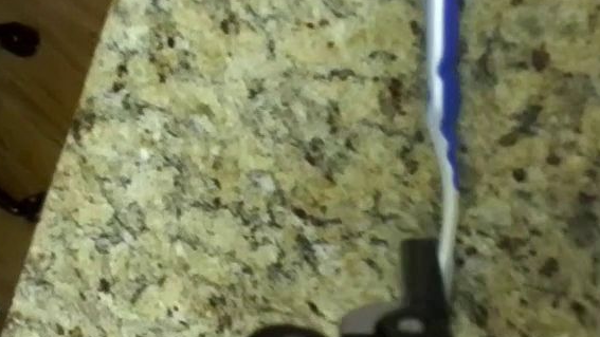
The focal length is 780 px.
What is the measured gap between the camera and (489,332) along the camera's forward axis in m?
0.263

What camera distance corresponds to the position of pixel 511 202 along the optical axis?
0.819ft

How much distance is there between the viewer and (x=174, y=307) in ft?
1.161

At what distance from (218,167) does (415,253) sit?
17.8 centimetres

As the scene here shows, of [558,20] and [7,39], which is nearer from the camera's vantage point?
[558,20]

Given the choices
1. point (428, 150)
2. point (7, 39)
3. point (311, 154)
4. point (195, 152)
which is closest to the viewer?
point (428, 150)

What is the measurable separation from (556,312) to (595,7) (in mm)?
99

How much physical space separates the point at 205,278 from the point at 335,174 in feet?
0.281

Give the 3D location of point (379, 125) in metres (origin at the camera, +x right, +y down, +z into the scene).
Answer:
(0.028, -0.015, 0.275)

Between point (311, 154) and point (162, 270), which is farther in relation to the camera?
point (162, 270)

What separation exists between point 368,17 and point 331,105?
35 millimetres

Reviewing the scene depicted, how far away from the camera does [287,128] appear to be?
0.299m

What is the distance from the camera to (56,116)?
5.593 feet

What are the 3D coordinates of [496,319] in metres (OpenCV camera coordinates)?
(0.068, 0.052, 0.261)

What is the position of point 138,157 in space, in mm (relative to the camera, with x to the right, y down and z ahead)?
(-70, -4, 350)

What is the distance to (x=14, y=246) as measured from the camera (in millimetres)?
1910

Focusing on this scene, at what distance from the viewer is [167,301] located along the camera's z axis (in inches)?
14.02

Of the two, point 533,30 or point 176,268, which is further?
point 176,268

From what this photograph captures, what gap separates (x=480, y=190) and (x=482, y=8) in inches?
2.34

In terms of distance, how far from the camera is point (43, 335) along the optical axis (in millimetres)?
415

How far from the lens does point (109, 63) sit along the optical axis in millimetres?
352

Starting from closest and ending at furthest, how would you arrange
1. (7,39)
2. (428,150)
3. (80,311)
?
1. (428,150)
2. (80,311)
3. (7,39)

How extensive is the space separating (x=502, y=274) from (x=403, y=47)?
84 millimetres
